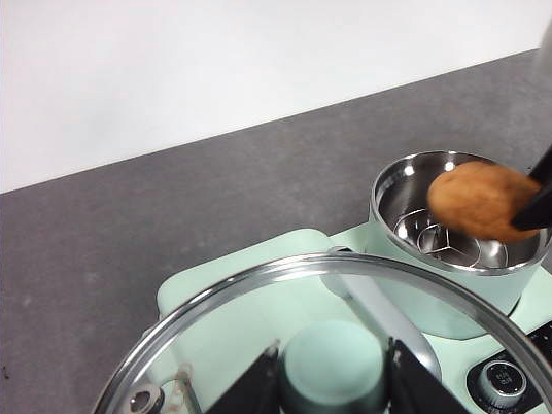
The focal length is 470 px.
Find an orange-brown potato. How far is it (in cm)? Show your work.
Location: (476, 198)
Edges: (429, 193), (523, 205)
Apparent size = sqrt((523 - 429)**2 + (205 - 193)**2) = 95 px
True size ~ 7.7 cm
Distance from the camera = focal length * true size / apparent size = 470 * 7.7 / 95 = 38.1 cm
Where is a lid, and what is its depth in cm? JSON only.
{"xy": [328, 309], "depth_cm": 38.7}
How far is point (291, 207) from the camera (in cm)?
60.4
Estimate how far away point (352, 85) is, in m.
0.791
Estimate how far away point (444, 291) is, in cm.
18.8
